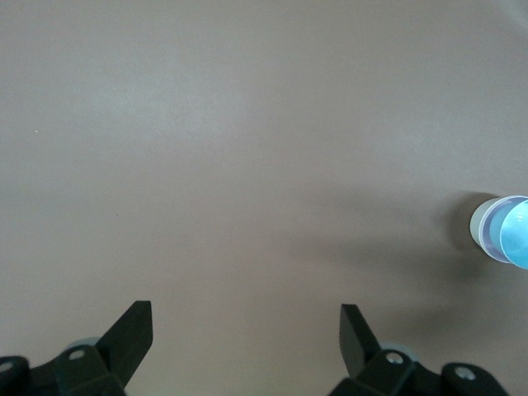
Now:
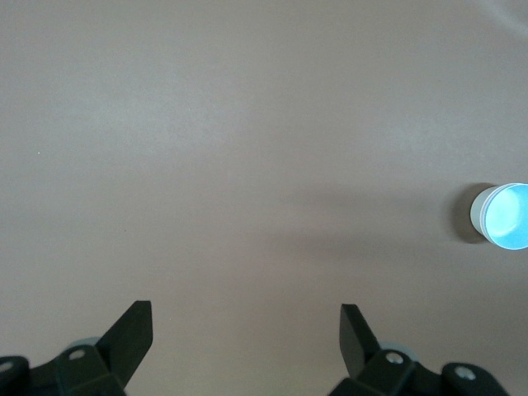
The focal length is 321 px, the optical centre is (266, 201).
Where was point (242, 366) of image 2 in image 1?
[225, 359]
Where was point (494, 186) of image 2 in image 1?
[497, 197]
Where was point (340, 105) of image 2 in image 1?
[343, 102]
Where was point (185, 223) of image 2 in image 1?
[177, 212]
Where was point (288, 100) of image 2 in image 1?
[290, 93]
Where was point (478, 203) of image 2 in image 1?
[479, 214]
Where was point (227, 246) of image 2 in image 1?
[218, 238]
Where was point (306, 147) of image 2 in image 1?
[305, 143]
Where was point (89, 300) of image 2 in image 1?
[78, 282]
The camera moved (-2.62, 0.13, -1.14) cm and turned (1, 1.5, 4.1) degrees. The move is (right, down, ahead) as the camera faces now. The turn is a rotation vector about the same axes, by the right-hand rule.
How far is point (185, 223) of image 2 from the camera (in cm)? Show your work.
In image 1: (177, 212)
Lens distortion: small
With the camera's turn undone = (177, 212) rotated by (-1, -1.5, -4.1) degrees = (169, 224)
Disparity in x = 169 - 185 = -16 px
Pixels from centre = 169 - 266 = -97 px
Depth = (focal length * move right - pixels from centre * move ahead) / disparity = (321 * (-2.62) - (-97) * (-1.14)) / (-16) = (-841.02 - 110.58) / (-16) = -951.6 / (-16) = 59.5 cm
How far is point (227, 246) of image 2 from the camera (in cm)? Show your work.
In image 1: (218, 238)
Lens distortion: small
With the camera's turn undone = (218, 238) rotated by (-1, -1.5, -4.1) degrees = (212, 248)
Disparity in x = 212 - 227 = -15 px
Pixels from centre = 212 - 266 = -54 px
Depth = (focal length * move right - pixels from centre * move ahead) / disparity = (321 * (-2.62) - (-54) * (-1.14)) / (-15) = (-841.02 - 61.56) / (-15) = -902.58 / (-15) = 60.2 cm
